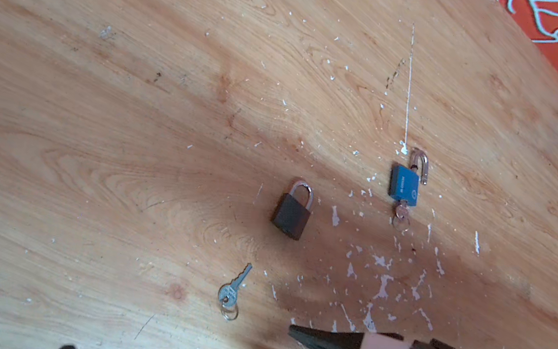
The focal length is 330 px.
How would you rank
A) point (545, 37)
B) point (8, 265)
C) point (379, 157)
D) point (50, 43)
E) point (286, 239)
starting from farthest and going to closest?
point (545, 37) → point (379, 157) → point (286, 239) → point (50, 43) → point (8, 265)

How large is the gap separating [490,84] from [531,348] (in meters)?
0.38

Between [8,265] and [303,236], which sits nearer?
[8,265]

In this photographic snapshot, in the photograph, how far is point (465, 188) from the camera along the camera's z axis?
19.39 inches

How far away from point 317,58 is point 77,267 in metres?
0.29

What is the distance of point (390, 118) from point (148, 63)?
29.0 cm

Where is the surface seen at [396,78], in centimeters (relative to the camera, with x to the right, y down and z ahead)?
(14.6, -11.4, 44.0)

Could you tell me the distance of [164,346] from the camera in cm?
24.3

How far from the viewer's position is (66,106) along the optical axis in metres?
0.22

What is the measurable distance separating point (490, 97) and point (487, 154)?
9.3 centimetres

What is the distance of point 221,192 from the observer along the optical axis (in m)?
0.28

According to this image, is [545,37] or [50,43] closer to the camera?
[50,43]

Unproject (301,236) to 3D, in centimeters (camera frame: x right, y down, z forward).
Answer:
(2.0, 5.6, 32.6)

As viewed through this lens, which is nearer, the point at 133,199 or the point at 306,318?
the point at 133,199

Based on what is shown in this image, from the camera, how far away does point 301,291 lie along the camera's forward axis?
318 mm

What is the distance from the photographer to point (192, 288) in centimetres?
26.0

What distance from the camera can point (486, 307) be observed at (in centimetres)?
48.2

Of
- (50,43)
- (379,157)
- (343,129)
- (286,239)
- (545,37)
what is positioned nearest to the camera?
(50,43)

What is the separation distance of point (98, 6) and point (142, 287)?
206mm

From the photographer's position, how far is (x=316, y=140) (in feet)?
1.16

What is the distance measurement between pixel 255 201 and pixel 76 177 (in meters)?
0.15

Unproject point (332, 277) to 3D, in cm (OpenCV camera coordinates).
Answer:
(5.1, 9.6, 34.1)

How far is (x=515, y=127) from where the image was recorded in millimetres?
596
